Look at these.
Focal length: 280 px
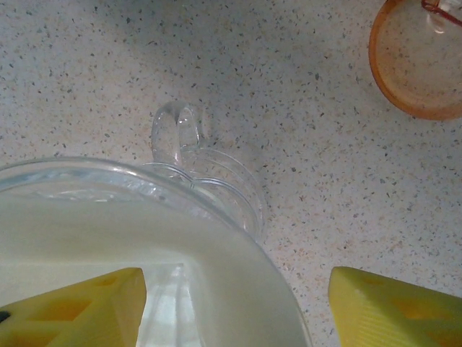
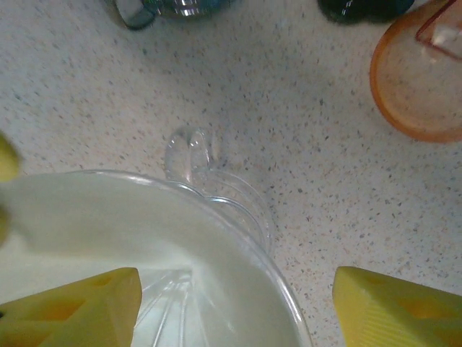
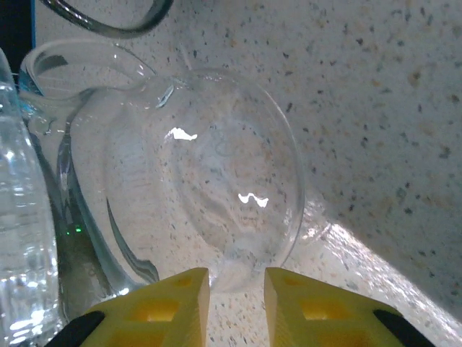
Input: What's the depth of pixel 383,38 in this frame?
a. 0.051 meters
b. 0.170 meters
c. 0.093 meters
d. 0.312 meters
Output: c
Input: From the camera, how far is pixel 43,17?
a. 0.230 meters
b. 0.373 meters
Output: b
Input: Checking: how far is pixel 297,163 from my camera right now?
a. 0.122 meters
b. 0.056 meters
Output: a
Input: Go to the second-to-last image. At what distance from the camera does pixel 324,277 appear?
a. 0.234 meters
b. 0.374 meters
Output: a
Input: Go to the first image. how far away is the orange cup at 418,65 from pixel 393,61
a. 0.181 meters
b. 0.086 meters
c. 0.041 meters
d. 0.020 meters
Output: d
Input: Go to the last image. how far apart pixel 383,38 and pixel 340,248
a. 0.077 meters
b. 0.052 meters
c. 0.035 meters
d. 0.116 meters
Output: a
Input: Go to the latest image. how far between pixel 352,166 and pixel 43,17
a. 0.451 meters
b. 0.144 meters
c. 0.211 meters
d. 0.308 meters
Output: a
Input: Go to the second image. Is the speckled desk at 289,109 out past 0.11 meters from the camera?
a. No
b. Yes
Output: b
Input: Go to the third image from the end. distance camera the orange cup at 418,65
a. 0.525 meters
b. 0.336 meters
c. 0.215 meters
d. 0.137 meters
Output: c
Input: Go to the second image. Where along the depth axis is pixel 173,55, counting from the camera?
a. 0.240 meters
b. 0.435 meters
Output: a
